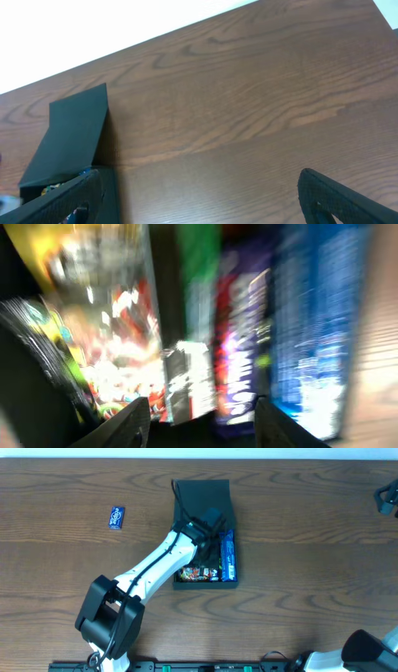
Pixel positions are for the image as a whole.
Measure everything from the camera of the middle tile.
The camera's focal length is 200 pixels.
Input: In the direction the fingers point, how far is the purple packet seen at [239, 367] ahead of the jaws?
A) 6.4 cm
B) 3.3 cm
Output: B
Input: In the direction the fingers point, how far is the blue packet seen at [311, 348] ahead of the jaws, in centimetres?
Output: 2.9 cm.
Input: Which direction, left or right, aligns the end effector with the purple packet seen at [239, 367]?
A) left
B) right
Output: B
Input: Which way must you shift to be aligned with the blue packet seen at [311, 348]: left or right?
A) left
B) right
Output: B
